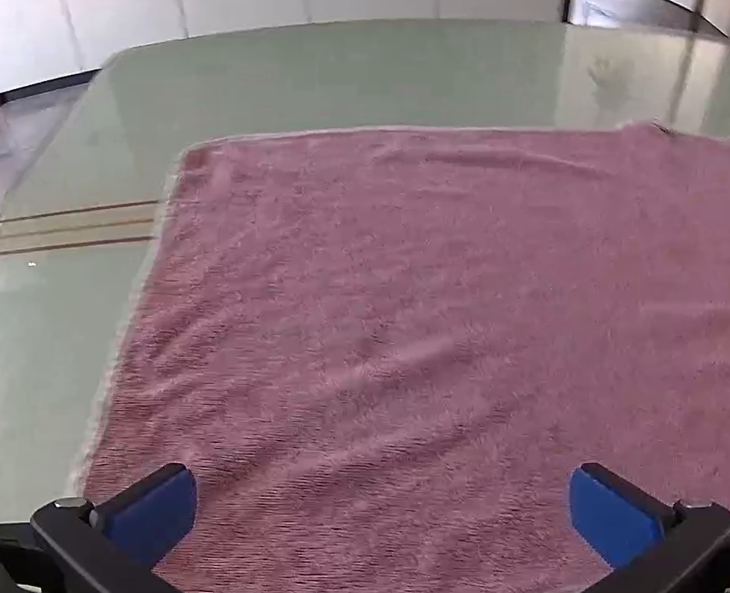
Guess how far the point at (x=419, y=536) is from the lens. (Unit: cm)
23 cm

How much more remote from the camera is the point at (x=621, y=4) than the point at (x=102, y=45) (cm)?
28 cm

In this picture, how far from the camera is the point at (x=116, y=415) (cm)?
28 cm

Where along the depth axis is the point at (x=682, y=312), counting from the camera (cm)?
30 cm

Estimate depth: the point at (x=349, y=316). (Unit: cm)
31 cm

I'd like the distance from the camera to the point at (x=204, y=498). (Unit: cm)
24 cm

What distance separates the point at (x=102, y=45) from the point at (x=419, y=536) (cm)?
215 cm

